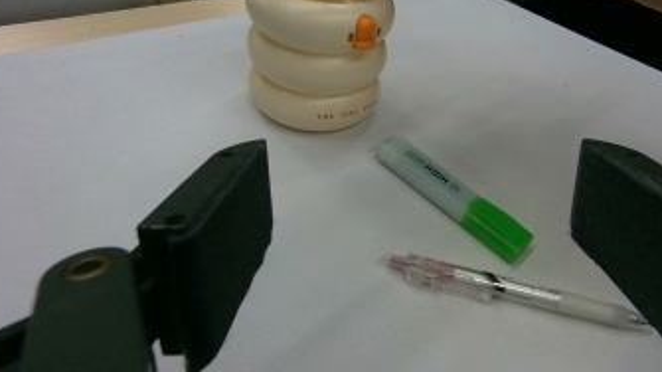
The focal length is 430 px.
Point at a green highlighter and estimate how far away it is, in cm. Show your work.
Location: (483, 218)
Opposite edges: (383, 141), (524, 251)
Apparent size = √((524 - 383)² + (251 - 141)²) = 179 px
Real size ≈ 11.8 cm
Depth = focal length × real size / apparent size = 430 × 11.8 / 179 = 28.3 cm
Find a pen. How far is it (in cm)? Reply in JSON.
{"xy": [431, 274], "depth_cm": 23.7}
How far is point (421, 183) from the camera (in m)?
0.286
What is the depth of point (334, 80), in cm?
28.8
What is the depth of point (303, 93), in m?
0.297
